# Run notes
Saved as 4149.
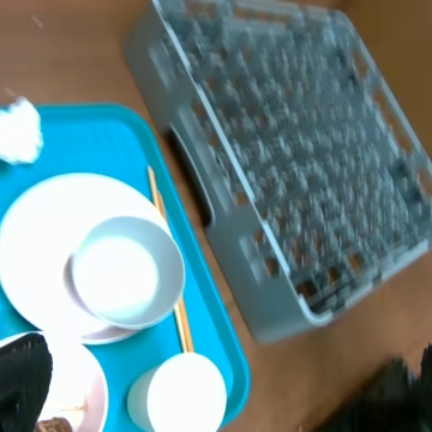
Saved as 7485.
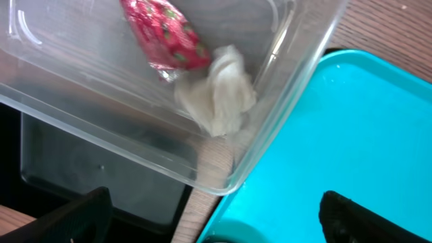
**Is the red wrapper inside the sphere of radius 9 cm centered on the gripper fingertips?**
Nope.

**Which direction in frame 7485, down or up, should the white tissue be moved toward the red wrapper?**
Up.

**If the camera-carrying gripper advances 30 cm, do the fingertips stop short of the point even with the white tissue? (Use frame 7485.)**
Nope.

